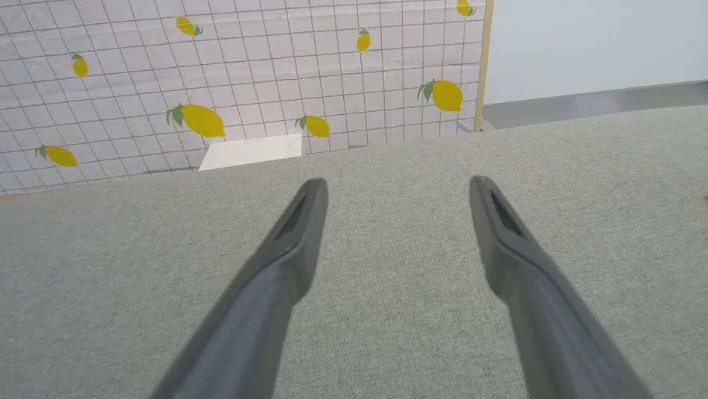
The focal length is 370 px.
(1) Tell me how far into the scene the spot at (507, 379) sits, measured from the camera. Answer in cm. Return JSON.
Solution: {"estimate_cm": 18.9}
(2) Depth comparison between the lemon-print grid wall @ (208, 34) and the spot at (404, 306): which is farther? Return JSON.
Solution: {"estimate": "lemon-print grid wall @ (208, 34)"}
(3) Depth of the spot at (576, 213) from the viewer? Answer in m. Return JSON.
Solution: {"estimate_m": 0.277}
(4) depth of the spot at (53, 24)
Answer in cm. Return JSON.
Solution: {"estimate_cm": 69.5}
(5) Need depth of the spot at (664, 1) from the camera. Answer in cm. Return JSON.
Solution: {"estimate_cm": 95.1}
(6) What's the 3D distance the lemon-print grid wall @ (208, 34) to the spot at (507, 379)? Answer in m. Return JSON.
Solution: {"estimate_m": 0.797}
